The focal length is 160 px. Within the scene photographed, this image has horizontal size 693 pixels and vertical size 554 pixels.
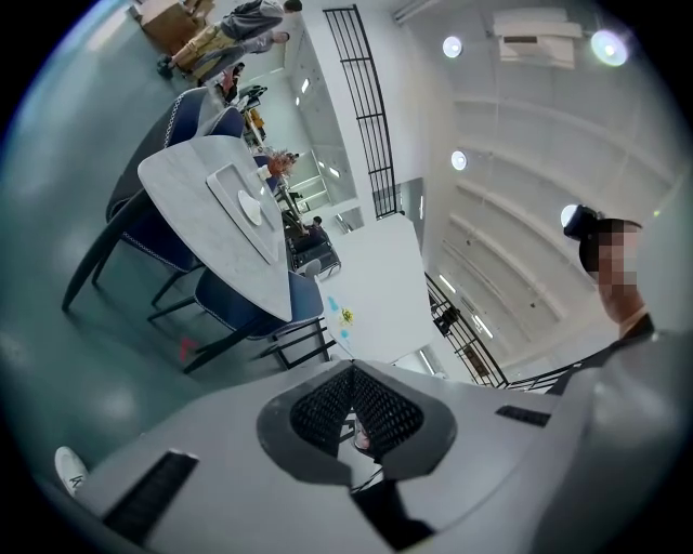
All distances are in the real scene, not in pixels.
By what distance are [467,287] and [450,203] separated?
10.555ft

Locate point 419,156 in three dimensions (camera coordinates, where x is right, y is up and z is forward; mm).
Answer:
(2001, 3529, 3881)

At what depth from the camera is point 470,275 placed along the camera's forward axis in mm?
5269

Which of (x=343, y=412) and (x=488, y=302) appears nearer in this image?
(x=343, y=412)

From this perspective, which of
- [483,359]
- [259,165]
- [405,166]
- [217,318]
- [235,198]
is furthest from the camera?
[405,166]

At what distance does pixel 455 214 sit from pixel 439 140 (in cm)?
257.6

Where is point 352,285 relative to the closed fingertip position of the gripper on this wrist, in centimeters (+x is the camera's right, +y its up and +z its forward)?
(4.0, -9.9, 339.8)

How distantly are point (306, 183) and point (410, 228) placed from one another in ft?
13.689

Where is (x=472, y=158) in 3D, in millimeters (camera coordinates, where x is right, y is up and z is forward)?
(3477, 3411, 3377)

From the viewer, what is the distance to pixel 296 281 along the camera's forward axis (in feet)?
3.147

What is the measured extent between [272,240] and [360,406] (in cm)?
76.2

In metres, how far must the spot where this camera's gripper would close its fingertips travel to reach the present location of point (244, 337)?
0.660

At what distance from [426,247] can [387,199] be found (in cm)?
270.0

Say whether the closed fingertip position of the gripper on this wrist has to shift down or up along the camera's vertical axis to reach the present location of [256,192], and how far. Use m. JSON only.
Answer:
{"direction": "up", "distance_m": 0.517}

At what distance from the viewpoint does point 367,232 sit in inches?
170.86

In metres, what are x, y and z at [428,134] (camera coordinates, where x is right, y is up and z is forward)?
(2.172, 4.009, 3.430)

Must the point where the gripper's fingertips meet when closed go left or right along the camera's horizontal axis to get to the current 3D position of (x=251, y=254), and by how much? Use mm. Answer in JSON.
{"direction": "left", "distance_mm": 333}

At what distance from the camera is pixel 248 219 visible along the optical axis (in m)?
0.523

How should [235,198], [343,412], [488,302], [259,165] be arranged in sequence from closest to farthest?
[343,412] → [235,198] → [259,165] → [488,302]

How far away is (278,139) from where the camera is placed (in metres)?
4.222

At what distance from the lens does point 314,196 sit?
5718 mm

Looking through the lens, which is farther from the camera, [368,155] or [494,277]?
[494,277]

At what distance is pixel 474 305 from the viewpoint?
5329mm

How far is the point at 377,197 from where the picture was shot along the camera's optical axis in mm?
4582

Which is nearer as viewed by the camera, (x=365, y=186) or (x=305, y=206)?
(x=365, y=186)

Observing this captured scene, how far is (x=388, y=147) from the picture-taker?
356.2 centimetres

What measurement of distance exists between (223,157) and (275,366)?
1715mm
